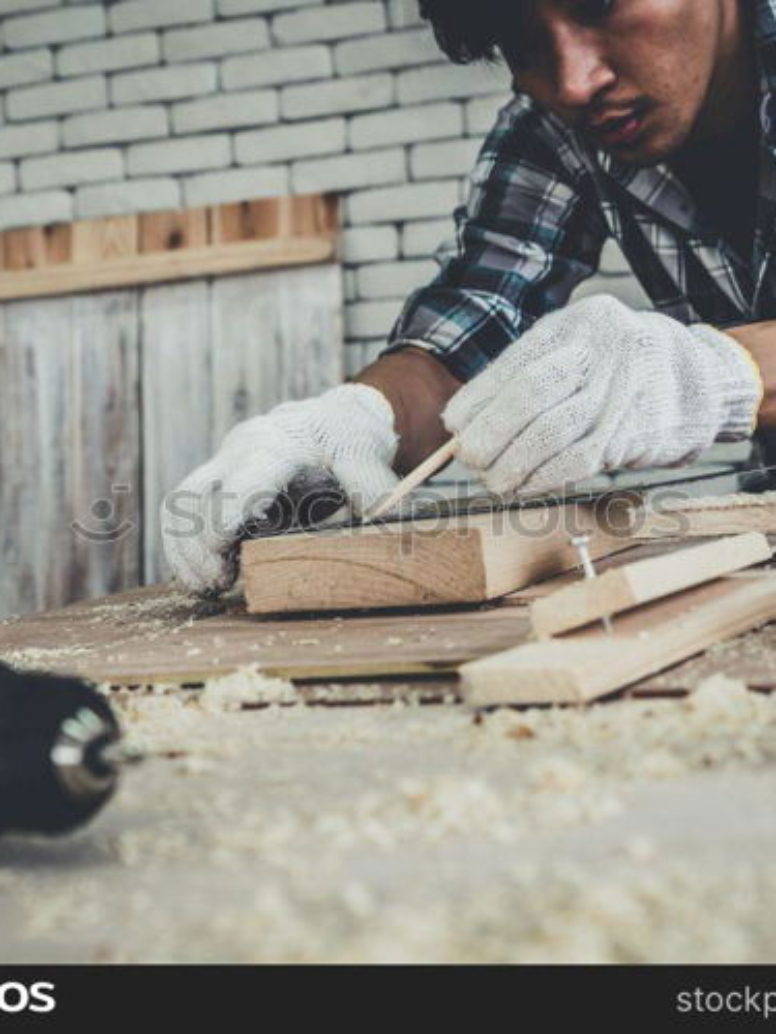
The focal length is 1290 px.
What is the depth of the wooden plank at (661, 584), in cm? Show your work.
Endpoints: (530, 622), (765, 536)
True size ≈ 19.7 cm
Size in pixels = √((765 - 530)² + (622 - 536)²) = 250 px
Distance = focal length × true size / size in pixels = 1290 × 19.7 / 250 = 101.7 cm
